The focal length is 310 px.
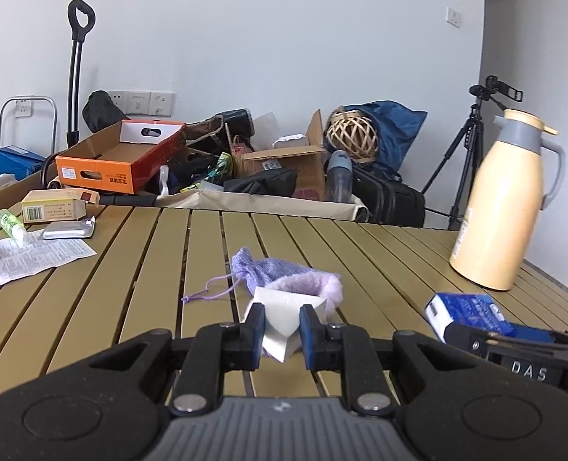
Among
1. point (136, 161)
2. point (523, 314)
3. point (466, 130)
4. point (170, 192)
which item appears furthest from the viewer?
point (466, 130)

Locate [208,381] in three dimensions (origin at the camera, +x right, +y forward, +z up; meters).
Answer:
(-0.018, 0.066, -0.035)

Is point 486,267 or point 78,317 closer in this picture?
point 78,317

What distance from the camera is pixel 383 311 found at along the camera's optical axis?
371mm

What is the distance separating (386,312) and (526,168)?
0.344 metres

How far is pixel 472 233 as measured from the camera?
0.479m

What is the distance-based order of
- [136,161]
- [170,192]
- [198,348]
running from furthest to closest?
1. [170,192]
2. [136,161]
3. [198,348]

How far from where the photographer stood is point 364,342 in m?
0.088

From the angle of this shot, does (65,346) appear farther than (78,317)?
No

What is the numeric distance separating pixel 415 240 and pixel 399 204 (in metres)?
0.305

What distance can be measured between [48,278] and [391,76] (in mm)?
1319

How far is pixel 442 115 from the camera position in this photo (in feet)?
4.090

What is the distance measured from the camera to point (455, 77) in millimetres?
1211

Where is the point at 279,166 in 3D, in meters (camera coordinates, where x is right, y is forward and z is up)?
(-0.012, 0.779, 0.161)

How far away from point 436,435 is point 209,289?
34.1 cm

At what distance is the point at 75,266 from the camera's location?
34.9 centimetres

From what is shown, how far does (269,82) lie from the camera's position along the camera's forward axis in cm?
106.5

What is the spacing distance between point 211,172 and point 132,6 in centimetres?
78.1

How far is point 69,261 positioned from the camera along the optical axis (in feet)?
1.160

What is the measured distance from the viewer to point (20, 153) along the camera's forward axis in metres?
0.816

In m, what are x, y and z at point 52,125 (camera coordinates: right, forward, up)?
(-0.875, 0.902, 0.401)

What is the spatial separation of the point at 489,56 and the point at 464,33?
58.09 inches
